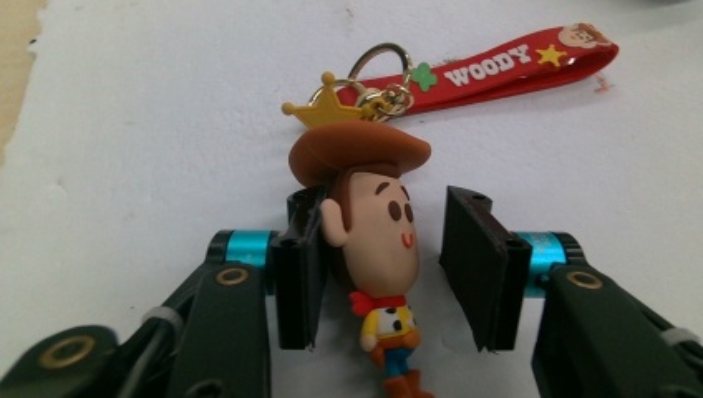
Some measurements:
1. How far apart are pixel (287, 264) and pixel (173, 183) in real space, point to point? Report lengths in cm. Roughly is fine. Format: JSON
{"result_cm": 8}
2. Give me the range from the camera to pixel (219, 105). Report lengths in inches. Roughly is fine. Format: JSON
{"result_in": 6}
